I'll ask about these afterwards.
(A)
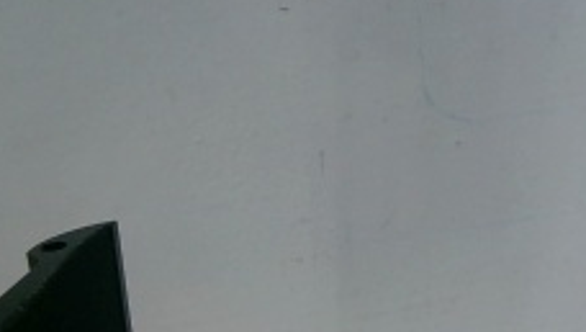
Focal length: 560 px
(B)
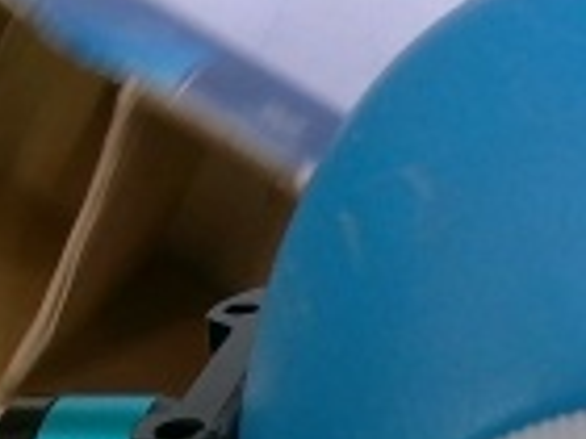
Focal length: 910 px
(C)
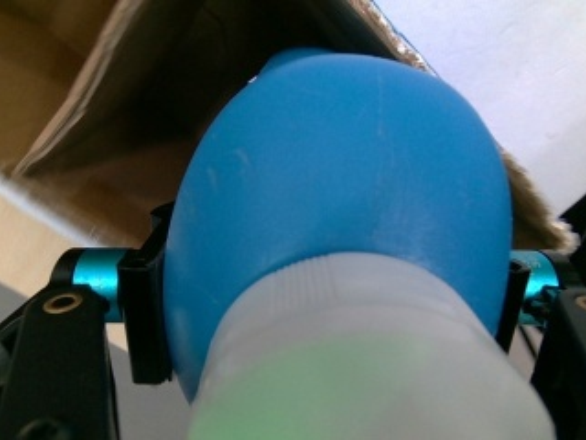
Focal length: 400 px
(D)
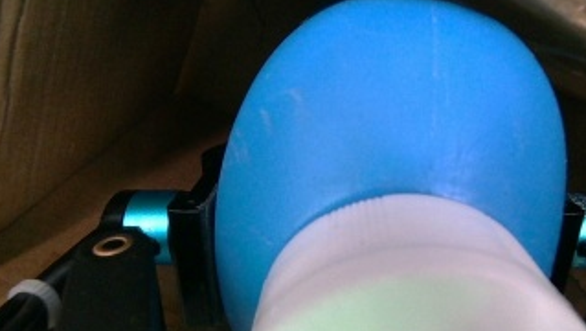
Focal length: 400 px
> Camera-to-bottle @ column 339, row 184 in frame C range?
7.9 centimetres.
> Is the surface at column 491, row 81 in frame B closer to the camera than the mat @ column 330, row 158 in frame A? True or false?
True.
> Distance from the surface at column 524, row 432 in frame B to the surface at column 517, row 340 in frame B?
0.8 centimetres.
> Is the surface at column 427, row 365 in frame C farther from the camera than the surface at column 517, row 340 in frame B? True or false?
False.
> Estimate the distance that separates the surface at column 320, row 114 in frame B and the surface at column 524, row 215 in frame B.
27.0 centimetres.
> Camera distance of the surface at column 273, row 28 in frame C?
24.7 centimetres.
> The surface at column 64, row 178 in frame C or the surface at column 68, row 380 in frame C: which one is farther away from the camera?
The surface at column 64, row 178 in frame C.
